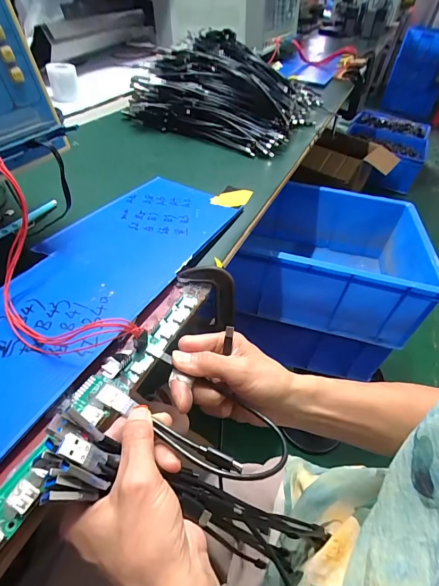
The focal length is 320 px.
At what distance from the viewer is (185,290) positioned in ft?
1.059

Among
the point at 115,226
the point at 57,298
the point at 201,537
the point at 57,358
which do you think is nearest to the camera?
the point at 201,537

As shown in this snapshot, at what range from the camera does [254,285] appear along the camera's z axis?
25.21 inches

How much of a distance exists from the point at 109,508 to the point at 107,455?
27 millimetres

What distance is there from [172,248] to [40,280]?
5.32 inches

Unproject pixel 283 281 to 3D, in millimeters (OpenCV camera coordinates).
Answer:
(124, -22, 624)

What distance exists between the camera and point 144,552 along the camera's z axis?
163 mm

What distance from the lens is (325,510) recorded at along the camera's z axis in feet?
1.151

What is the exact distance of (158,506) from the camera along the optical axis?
0.176 m

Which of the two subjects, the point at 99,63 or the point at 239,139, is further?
the point at 99,63

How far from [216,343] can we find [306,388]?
85 mm

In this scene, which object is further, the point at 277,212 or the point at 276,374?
the point at 277,212

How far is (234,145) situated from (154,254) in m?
0.351

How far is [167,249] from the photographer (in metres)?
0.358

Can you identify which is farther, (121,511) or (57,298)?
(57,298)

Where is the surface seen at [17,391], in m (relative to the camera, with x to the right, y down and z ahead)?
(-0.145, 0.070, 0.232)

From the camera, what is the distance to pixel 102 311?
0.282m

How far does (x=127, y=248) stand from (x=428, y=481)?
329 mm

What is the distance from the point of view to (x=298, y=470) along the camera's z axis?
0.428 meters

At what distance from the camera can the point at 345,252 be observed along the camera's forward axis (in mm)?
906

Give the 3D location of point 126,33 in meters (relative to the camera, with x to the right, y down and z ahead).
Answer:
(-0.339, -0.948, 1.183)

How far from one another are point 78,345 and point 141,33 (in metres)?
1.308

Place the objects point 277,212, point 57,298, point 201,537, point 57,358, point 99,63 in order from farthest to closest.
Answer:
point 99,63 > point 277,212 > point 57,298 > point 57,358 > point 201,537
